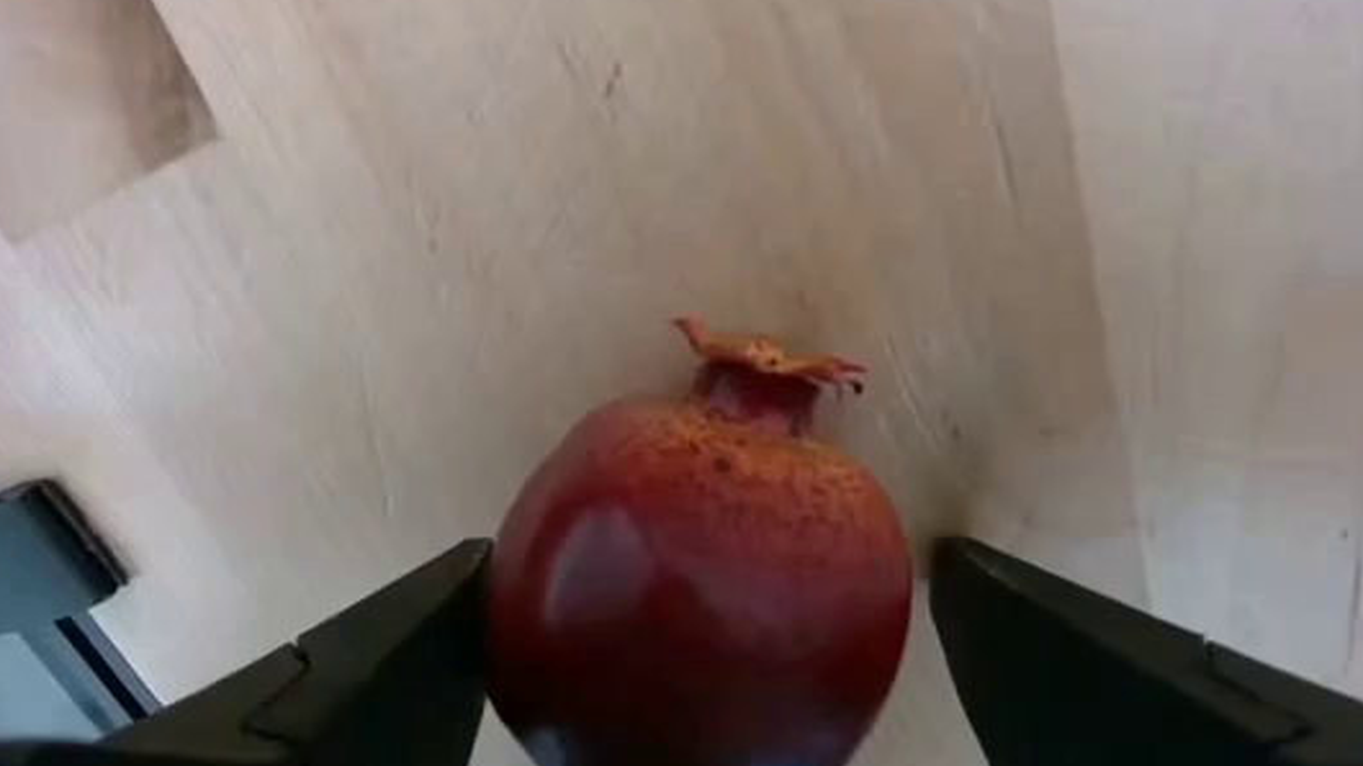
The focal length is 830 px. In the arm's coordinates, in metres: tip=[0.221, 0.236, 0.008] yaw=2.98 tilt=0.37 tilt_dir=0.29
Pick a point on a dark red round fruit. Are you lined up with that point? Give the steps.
Dark red round fruit: at (698, 636)
Going straight down, the gripper lands at: (711, 567)
Error right in the picture ≈ 0.005 m
Error up in the picture ≈ 0.013 m, after correcting for the viewing angle (in raw pixels, the point is below the landing spot)
Picture right, in the arm's axes = (cos(yaw), sin(yaw)) = (cos(2.98), sin(2.98)) = (-0.987, 0.161)
Picture up, in the arm's axes = (-sin(yaw), cos(yaw)) = (-0.161, -0.987)
Move = error right × picture right + error up × picture up = 0.005 × (-0.987, 0.161) + 0.013 × (-0.161, -0.987) = (-0.007, -0.012) m
Target = tip + move = (0.221, 0.236) + (-0.007, -0.012) = (0.214, 0.224) m
Distance to move = √((-0.007)² + (-0.012)²) = 0.014 m
Lined up (within 0.02 m)? 0.014 < 0.02, so yes
